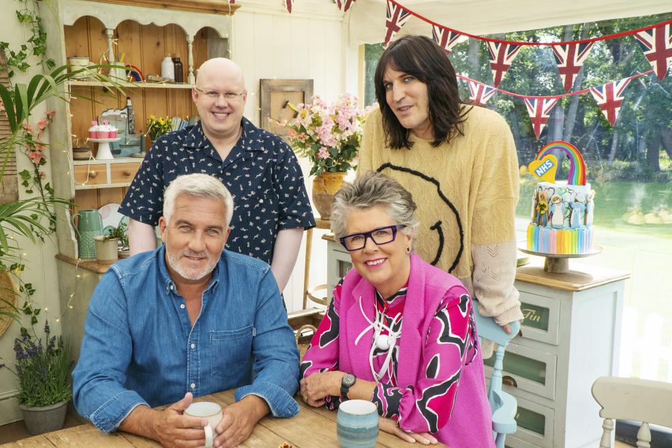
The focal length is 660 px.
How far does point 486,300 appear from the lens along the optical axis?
1964 millimetres

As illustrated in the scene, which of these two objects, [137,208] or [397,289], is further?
[137,208]

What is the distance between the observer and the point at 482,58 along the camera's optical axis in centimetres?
389

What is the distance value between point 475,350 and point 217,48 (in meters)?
2.84

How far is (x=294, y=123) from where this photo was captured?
359 centimetres

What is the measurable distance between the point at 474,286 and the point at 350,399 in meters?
0.63

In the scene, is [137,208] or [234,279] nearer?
[234,279]

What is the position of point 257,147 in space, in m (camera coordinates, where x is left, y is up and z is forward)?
(0.27, 0.27, 2.30)

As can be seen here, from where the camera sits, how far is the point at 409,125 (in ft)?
6.30

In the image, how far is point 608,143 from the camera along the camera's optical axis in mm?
3377

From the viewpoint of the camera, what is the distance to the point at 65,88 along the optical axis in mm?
3250

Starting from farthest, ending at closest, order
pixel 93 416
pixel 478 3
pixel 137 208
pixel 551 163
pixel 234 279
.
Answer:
pixel 478 3
pixel 551 163
pixel 137 208
pixel 234 279
pixel 93 416

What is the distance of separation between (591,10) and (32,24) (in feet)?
9.12

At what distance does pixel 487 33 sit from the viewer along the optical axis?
147 inches

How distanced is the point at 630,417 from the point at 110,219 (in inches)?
116

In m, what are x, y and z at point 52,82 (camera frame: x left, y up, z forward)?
(0.99, 0.49, 2.27)

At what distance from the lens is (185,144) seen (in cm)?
226

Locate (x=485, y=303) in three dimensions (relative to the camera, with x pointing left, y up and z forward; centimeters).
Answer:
(-45, -24, 197)

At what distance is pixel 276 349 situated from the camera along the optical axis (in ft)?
5.80

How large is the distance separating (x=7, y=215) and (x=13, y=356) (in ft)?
4.80

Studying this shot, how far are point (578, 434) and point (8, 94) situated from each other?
274cm

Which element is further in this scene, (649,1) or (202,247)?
(649,1)

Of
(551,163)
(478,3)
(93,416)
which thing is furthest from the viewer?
(478,3)
